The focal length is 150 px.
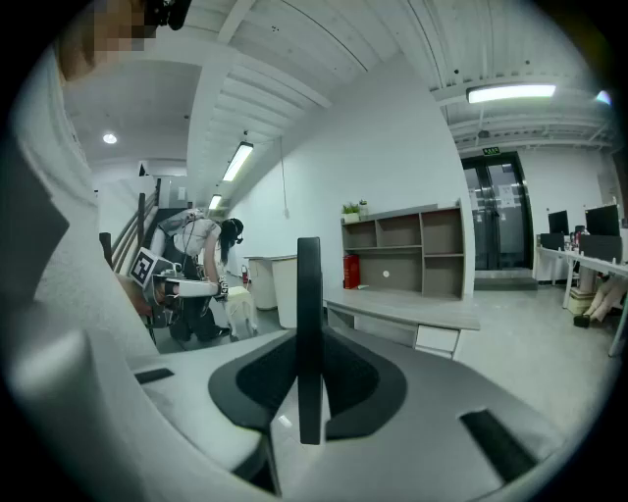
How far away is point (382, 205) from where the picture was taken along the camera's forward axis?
3.524ft

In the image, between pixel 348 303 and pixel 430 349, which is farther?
pixel 348 303

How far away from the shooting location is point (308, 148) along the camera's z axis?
158.6 centimetres

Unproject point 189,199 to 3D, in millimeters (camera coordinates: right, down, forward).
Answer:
(-3265, -1326, 3095)

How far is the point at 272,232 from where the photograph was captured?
7.571 feet

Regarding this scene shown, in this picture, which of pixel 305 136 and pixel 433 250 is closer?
pixel 433 250

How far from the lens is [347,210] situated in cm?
120.4

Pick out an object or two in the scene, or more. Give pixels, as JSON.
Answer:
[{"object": "person", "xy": [191, 237]}]

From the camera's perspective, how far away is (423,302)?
29.66 inches

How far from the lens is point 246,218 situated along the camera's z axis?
3030mm

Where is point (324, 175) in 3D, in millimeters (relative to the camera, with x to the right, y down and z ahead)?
(104, -785, 1469)

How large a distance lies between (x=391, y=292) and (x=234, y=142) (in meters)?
2.850

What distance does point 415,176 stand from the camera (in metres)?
0.856

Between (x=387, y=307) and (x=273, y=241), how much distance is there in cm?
191.7

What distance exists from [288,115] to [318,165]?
0.952 m

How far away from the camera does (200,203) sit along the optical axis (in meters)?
3.634

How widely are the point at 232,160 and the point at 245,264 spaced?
2251 mm

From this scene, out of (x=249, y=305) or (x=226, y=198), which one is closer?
(x=249, y=305)
